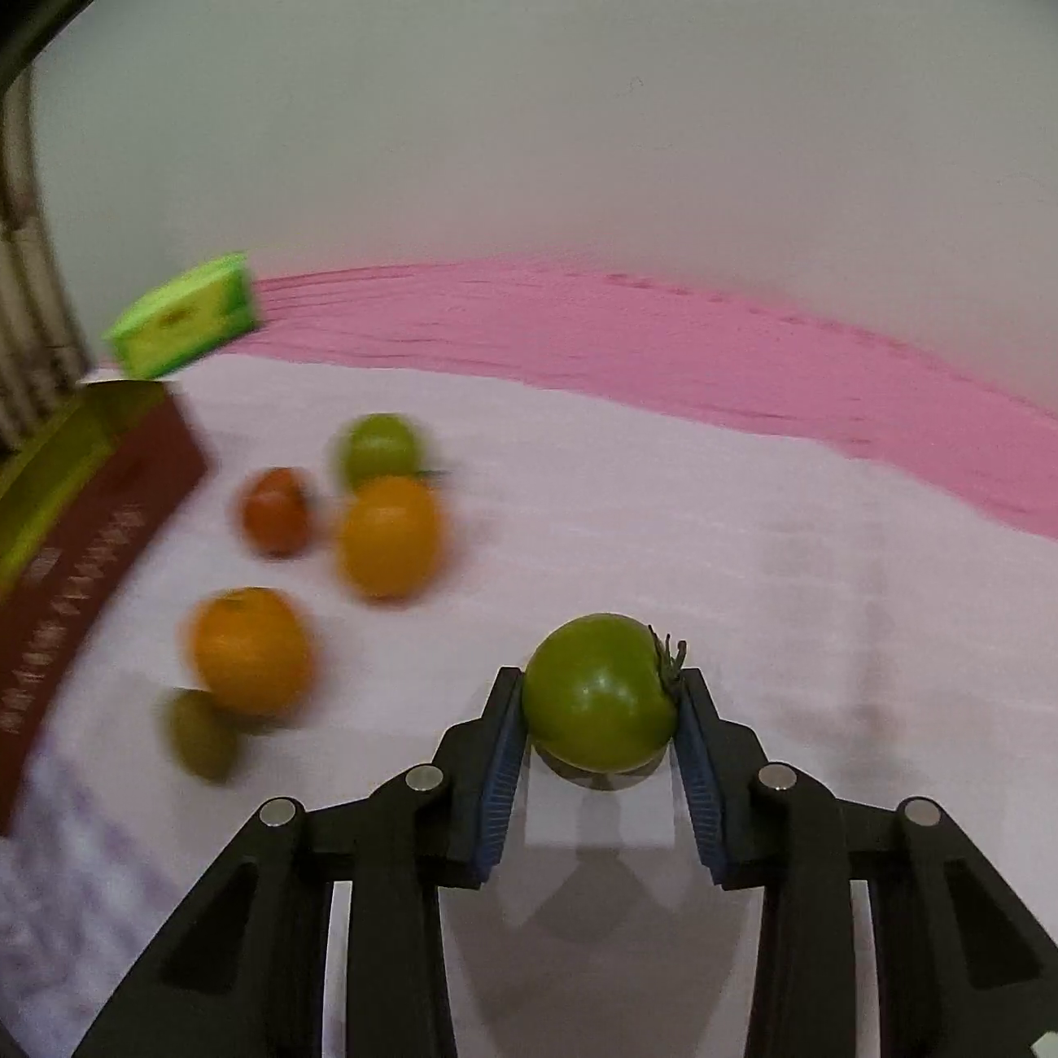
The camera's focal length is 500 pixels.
the large green tomato at 599,681 how wide
I need it in millimetres. 32
From where this photo was taken, how far away is the large green tomato at 599,681? I need it in millimetres. 93
